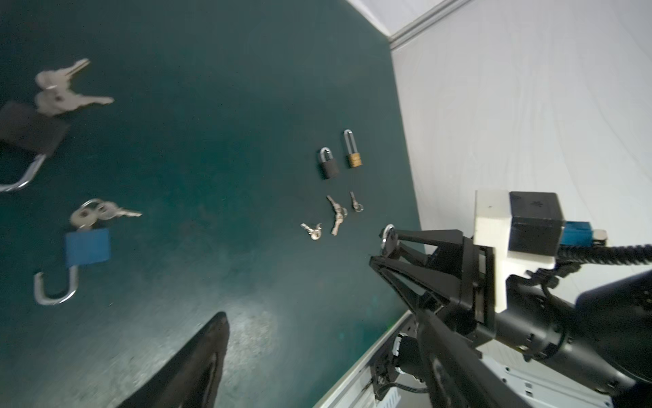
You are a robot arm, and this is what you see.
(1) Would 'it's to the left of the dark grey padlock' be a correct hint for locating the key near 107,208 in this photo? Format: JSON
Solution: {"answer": "yes"}
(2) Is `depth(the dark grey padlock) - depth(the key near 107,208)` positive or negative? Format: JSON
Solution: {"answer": "positive"}
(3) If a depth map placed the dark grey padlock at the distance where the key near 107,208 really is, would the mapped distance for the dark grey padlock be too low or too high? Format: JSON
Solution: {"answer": "too low"}
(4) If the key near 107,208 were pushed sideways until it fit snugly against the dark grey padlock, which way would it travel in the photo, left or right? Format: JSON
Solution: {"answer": "right"}
